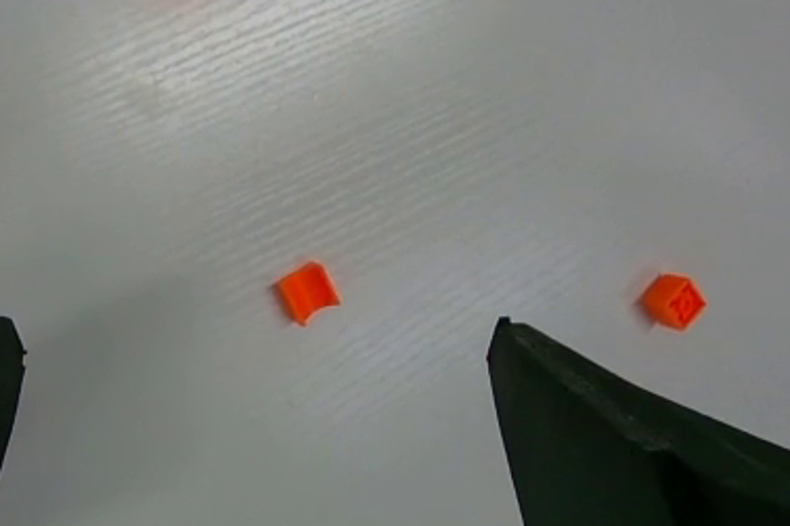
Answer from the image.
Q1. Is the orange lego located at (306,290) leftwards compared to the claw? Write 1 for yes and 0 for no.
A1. 0

